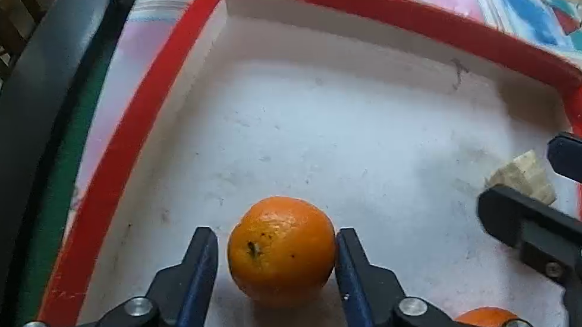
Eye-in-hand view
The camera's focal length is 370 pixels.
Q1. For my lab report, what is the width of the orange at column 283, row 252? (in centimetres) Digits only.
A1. 3.3

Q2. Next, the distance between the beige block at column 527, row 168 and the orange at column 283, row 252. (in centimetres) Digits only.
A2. 9.9

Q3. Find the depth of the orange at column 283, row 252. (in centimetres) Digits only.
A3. 10.0

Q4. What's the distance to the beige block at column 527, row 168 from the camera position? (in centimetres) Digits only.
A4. 11.8

